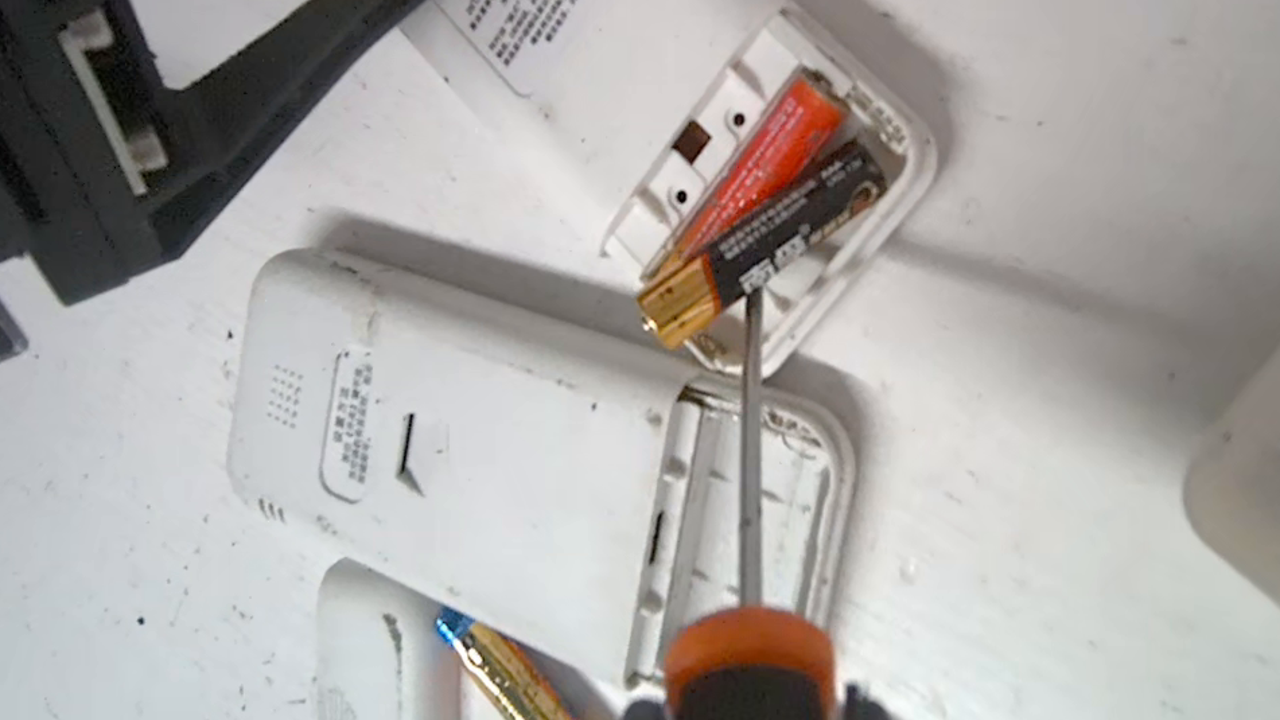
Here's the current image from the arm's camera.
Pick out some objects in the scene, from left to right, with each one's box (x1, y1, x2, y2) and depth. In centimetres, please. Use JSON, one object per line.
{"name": "black and gold battery", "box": [638, 141, 886, 349], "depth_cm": 14.9}
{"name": "orange battery", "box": [647, 70, 847, 277], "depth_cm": 14.4}

